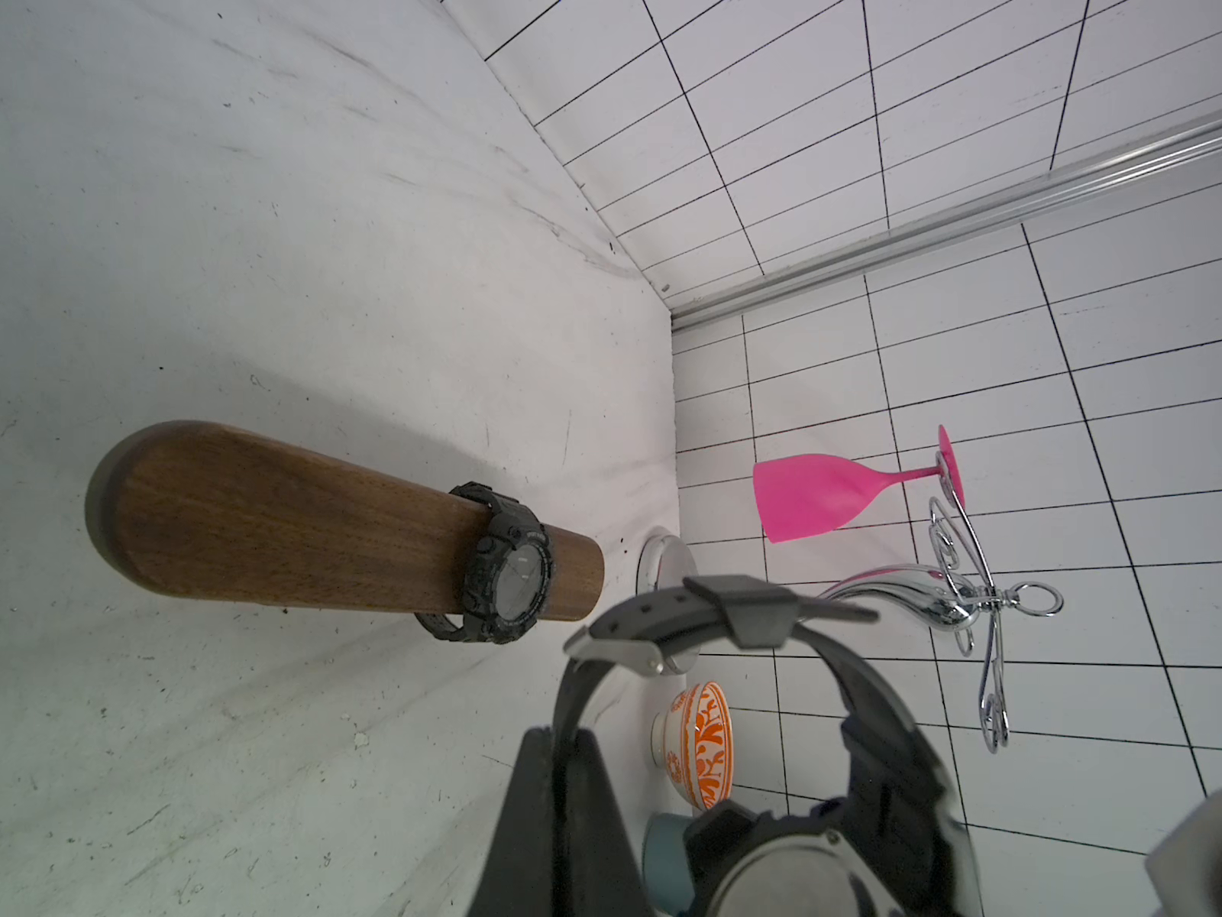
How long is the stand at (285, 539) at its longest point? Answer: approximately 132 mm
